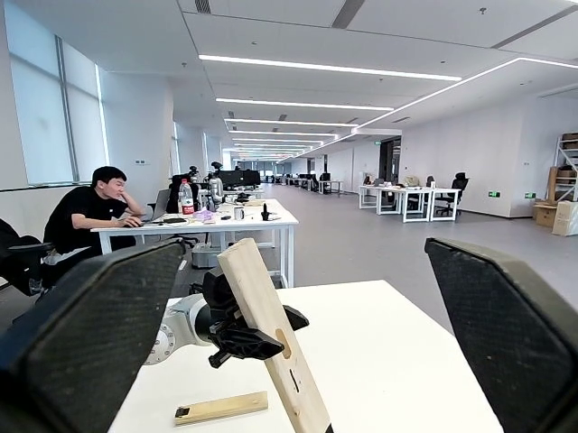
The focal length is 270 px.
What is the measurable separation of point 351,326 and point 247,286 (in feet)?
1.506

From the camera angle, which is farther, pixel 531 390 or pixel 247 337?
pixel 247 337

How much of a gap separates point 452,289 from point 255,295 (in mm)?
213

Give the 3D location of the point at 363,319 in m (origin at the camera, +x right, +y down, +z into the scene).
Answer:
(0.157, 0.223, 0.679)

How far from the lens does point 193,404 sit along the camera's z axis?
423mm

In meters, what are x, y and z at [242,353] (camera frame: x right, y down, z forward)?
(-0.056, 0.120, 0.266)

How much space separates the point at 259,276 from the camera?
0.282 meters

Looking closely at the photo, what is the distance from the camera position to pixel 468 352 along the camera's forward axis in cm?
7.5

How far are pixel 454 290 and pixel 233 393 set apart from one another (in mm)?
476

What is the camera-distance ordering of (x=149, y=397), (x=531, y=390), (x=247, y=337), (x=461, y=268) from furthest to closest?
(x=149, y=397), (x=247, y=337), (x=461, y=268), (x=531, y=390)

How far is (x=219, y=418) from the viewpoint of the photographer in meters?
0.408

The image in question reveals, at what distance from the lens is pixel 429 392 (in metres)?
0.454

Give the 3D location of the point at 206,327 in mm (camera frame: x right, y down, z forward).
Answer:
(-116, 121, 339)

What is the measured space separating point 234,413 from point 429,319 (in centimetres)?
49.5

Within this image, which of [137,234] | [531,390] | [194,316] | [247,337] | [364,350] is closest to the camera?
[531,390]

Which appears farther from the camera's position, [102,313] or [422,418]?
[422,418]

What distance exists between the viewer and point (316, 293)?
0.827 m

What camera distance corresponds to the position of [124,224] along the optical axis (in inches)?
68.41

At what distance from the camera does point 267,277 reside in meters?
0.291

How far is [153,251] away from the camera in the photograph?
0.079 metres

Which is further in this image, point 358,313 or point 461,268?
point 358,313

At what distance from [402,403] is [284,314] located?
292 mm

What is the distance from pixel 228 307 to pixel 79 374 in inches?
9.68
